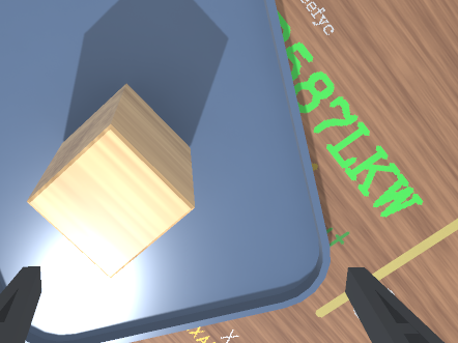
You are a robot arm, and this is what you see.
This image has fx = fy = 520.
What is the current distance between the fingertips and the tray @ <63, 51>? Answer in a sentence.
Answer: Distance is 17.0 cm.
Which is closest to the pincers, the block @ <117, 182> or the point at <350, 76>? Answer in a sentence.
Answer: The block @ <117, 182> — that one's closer.
